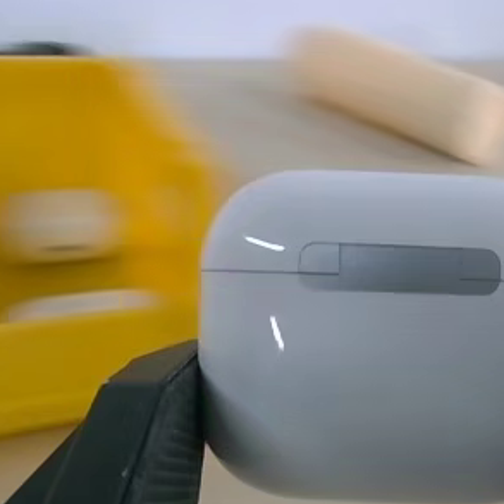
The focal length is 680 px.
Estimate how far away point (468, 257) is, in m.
0.086
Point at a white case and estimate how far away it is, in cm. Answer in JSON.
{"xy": [391, 341], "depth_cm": 8.7}
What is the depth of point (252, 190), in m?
0.090
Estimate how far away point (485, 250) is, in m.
0.086
